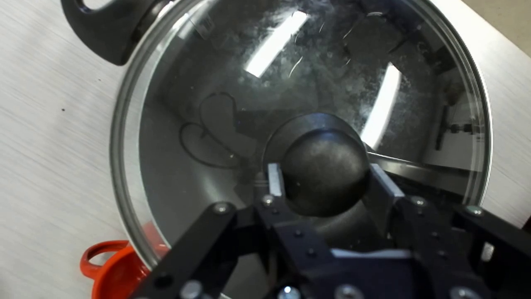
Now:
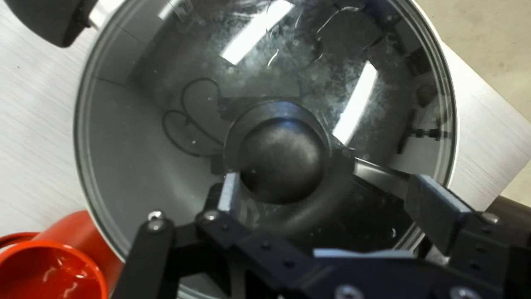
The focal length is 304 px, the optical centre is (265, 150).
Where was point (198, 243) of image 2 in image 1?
on the gripper
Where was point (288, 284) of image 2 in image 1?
on the gripper
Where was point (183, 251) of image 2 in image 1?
on the gripper
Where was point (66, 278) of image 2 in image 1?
hidden
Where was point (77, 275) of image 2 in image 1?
hidden
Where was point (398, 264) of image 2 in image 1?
on the gripper
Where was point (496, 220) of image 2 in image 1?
on the gripper
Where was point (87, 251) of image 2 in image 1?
hidden
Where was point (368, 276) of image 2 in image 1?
on the gripper
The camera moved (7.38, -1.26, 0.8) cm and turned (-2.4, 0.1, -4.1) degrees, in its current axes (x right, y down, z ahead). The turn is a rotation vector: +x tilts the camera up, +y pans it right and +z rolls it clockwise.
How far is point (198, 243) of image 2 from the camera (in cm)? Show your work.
Same point in image 1: it moves with the camera, so can't triangulate
Depth by eye ≈ 10.9 cm
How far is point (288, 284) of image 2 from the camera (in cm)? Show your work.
Same point in image 1: it moves with the camera, so can't triangulate
Depth by eye ≈ 7.8 cm
